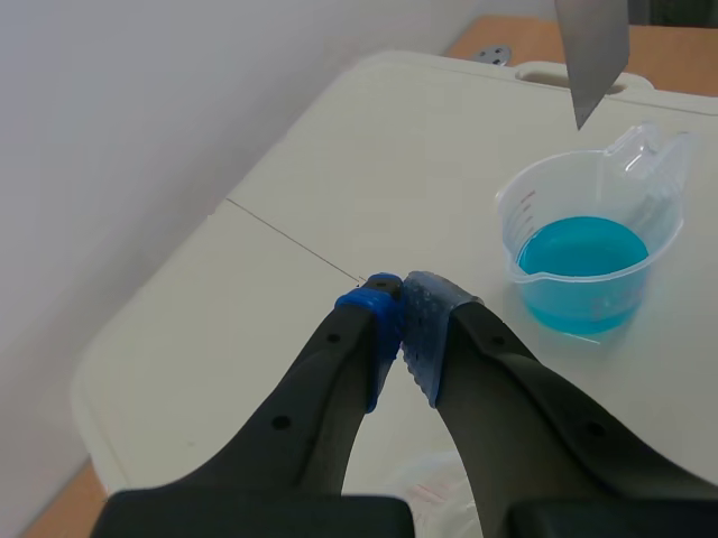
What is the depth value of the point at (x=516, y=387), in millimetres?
Approximately 61 mm
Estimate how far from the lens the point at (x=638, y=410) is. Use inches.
Approximately 9.8 in
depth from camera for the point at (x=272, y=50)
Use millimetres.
Approximately 632 mm
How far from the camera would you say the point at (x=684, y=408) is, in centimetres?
Approximately 24.2 cm
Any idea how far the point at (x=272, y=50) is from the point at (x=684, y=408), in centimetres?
Approximately 63.8 cm
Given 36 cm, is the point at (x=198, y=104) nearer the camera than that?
No
